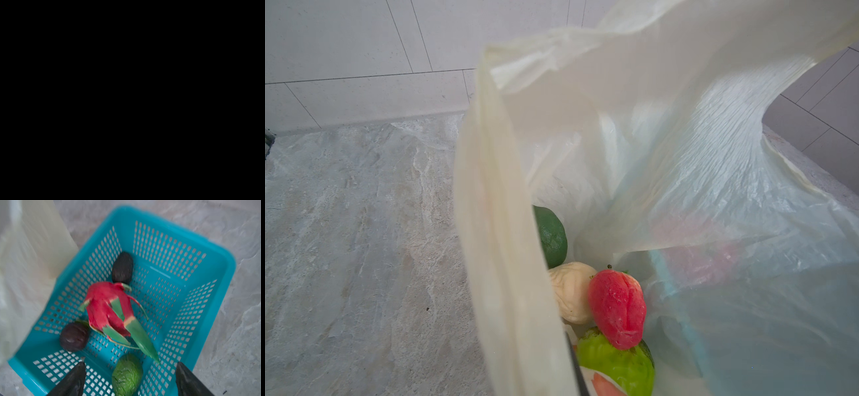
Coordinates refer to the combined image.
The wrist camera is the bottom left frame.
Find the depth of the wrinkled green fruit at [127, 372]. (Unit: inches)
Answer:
8 in
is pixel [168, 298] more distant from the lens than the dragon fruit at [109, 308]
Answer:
yes
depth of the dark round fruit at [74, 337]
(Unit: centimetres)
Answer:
22 cm
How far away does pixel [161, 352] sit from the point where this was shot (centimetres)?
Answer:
23 cm
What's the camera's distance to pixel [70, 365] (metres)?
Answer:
0.21 m
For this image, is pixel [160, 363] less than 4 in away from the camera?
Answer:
no
